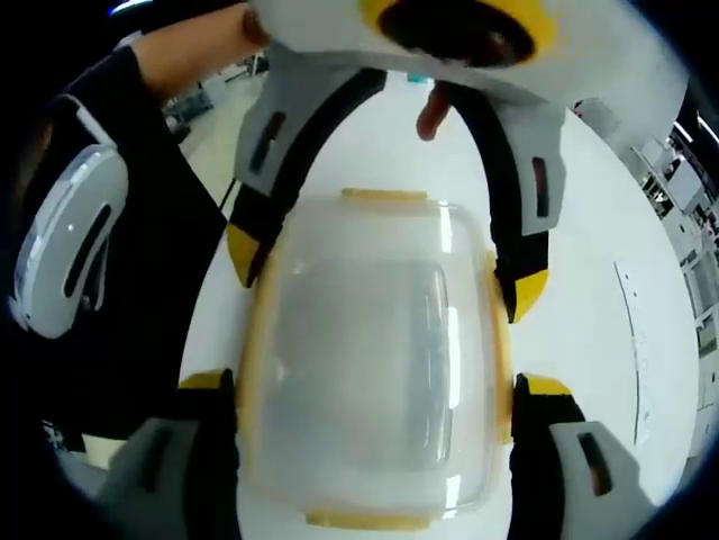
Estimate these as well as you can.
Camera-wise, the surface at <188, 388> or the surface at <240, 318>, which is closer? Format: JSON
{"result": "surface at <188, 388>"}
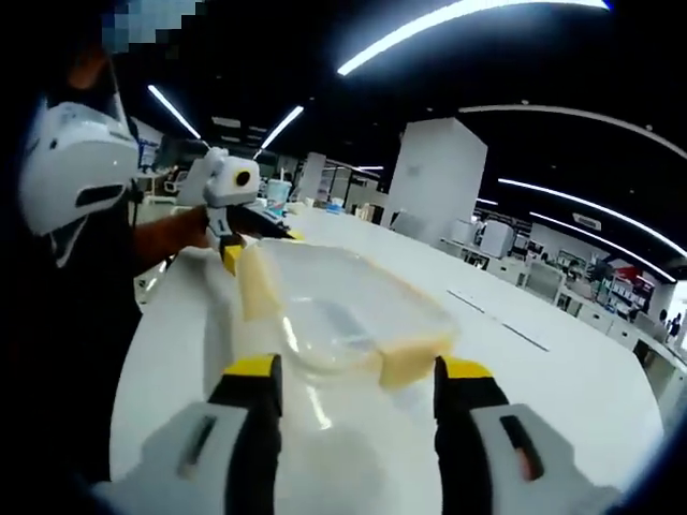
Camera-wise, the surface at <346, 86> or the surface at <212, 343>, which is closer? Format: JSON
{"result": "surface at <212, 343>"}
